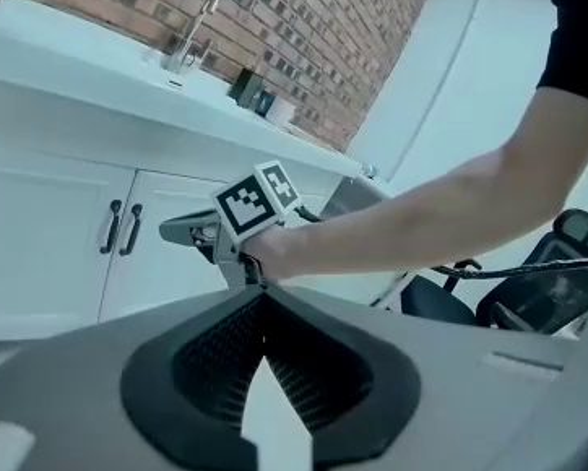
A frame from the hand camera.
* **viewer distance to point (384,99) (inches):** 58
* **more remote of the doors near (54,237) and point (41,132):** doors near (54,237)
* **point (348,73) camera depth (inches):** 46
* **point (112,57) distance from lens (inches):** 16
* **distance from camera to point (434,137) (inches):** 53
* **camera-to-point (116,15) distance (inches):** 15
